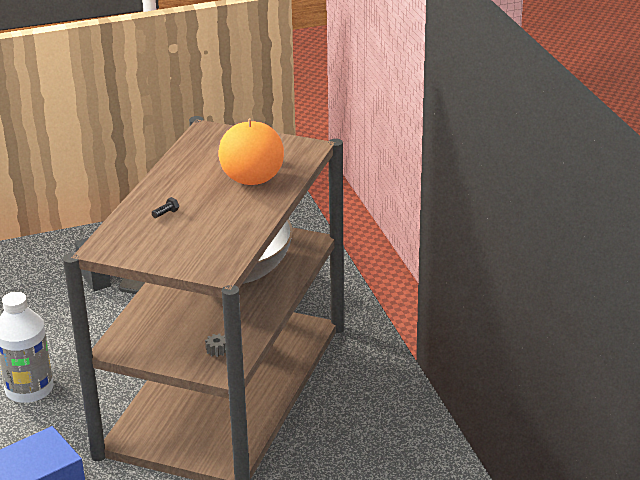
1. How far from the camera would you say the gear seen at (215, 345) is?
1.65 m.
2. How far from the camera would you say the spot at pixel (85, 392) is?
1.68 m.
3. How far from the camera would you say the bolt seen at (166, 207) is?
1.65 m.
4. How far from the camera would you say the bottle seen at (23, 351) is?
1.79 m.
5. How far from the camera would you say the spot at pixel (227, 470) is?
1.70 m.
